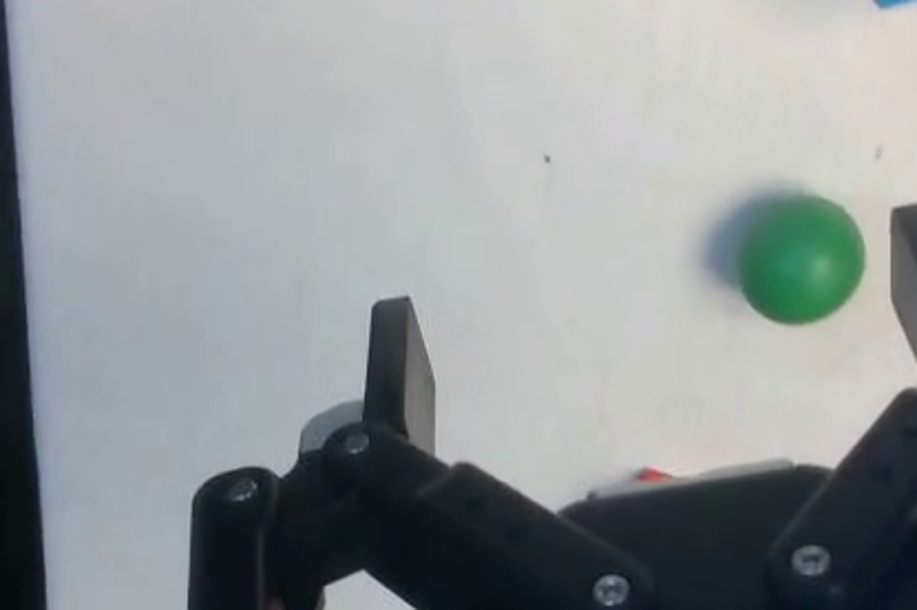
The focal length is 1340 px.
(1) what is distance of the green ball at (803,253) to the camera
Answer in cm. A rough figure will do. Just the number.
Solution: 45
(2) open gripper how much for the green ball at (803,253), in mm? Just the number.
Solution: 40
